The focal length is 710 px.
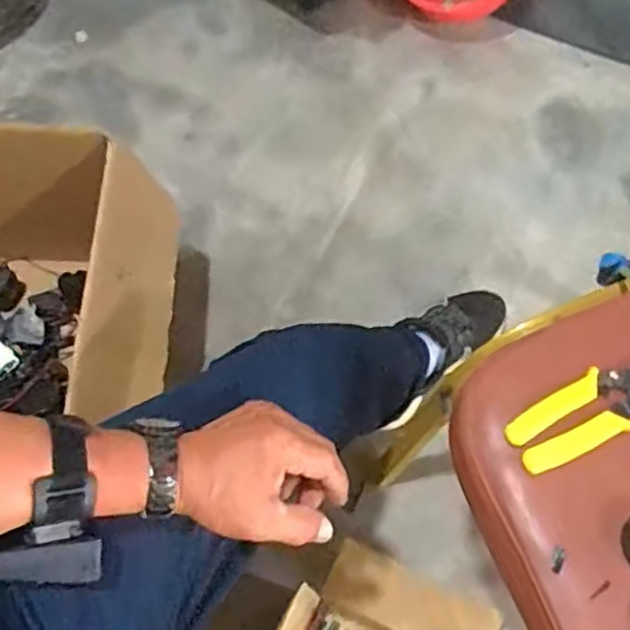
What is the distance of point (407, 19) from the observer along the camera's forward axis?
1263 millimetres

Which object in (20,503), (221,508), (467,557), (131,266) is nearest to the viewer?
(20,503)

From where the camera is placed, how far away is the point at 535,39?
130.6 cm

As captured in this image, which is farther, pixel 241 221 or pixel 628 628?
pixel 241 221

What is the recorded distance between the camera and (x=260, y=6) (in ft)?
4.256

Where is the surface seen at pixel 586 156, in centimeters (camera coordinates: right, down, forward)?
(45.4, -26.6, 117.8)

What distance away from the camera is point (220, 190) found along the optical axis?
113.9 centimetres

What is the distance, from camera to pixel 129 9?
1.358 m

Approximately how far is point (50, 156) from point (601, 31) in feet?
3.340

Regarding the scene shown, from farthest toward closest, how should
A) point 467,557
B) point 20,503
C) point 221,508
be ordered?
point 467,557, point 221,508, point 20,503

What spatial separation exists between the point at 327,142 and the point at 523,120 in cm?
34.8

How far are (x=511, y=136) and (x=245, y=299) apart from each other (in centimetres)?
54.6

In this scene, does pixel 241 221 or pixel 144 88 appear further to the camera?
pixel 144 88

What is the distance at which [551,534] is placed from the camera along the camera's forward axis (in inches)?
19.24

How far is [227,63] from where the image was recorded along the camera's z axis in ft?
4.172

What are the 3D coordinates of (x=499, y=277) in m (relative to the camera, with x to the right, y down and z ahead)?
(0.287, -0.058, 1.098)

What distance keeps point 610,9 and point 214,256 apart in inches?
35.01

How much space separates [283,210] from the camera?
1122mm

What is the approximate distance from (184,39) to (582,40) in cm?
73.3

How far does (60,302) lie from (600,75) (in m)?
0.999

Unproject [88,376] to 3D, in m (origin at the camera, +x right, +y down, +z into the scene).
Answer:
(-0.228, 0.062, 0.727)

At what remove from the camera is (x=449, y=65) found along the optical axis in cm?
126.0

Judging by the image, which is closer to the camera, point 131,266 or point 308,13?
point 131,266
